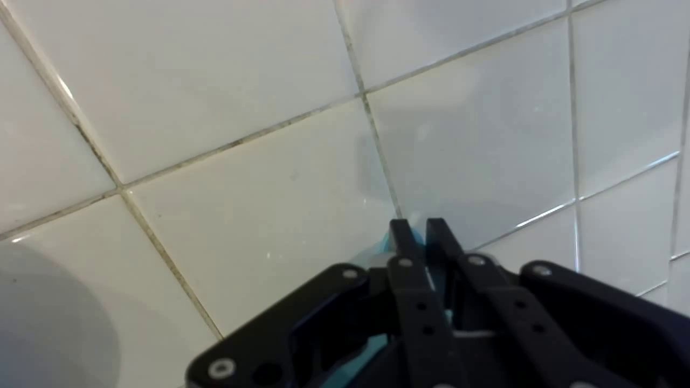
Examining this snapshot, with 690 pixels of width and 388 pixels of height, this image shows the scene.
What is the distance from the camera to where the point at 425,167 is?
0.678 feet

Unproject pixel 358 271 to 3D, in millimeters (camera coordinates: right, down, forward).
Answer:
(3, 23, 121)

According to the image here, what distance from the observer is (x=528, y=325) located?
0.296ft

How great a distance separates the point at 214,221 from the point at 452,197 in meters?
0.126

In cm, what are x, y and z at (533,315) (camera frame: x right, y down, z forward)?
(4.4, 2.8, 9.4)

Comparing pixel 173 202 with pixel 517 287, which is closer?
pixel 517 287

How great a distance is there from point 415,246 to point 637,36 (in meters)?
0.180

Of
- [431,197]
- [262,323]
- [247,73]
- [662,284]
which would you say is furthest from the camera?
[662,284]

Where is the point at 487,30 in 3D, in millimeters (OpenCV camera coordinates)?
(66, -78, 187)

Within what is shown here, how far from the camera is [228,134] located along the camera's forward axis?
17.2 cm

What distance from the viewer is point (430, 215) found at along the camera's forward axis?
0.220 m

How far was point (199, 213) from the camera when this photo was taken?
18.2 cm

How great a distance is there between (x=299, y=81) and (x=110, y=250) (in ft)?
0.372

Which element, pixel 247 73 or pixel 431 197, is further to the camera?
pixel 431 197

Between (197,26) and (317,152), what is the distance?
71mm

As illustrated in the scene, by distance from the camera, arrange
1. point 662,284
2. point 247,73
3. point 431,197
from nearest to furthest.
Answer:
point 247,73 < point 431,197 < point 662,284

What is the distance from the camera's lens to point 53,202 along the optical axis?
0.163 meters

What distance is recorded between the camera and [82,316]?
0.185 m

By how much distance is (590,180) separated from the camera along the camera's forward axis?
9.56 inches

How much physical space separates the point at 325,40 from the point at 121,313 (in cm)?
16.0

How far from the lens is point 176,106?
16.2 centimetres

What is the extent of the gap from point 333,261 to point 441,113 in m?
0.095

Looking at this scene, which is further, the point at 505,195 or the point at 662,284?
the point at 662,284
